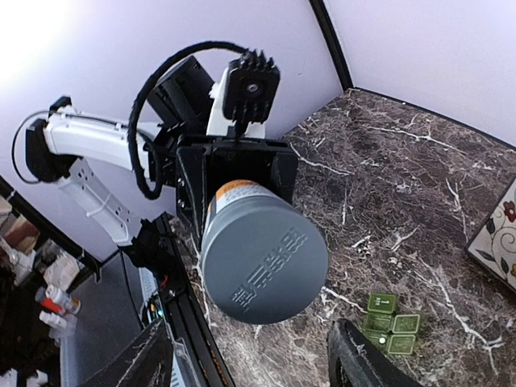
To face the dark grey round plastic cap head-on, the hand should translate 0.2 inches right and 0.9 inches up.
The axial distance from the jaws to the dark grey round plastic cap is 0.8 inches.
